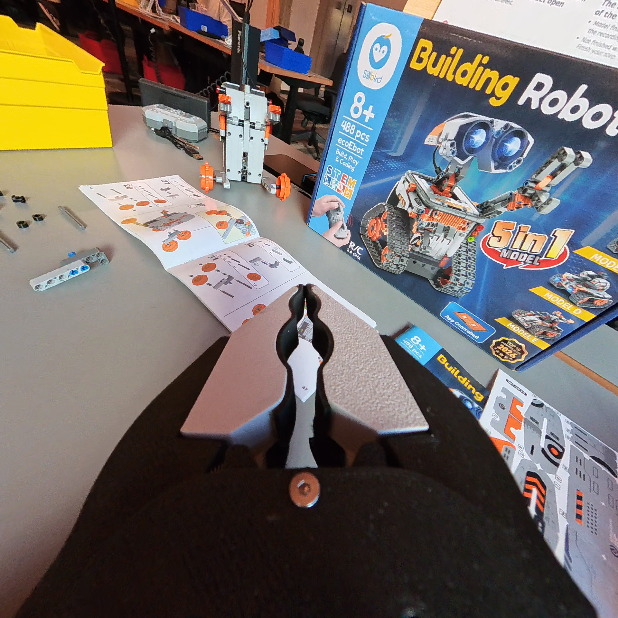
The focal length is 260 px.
I'd like the distance from the camera to the spot at <10, 311>. Measure in centimeters. Round it. Return JSON.

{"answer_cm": 19}

Is the spot at <79, 11> nearer to the camera than the spot at <554, 335>, or the other way round? Return JSON.

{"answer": "spot at <554, 335>"}

The spot at <593, 354> is how far from the camera? Measure in centimeters. Round it. Return JSON.

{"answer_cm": 34}

Which is the closer of the two, the spot at <476, 265> or the spot at <54, 503>? Return JSON.

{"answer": "spot at <54, 503>"}

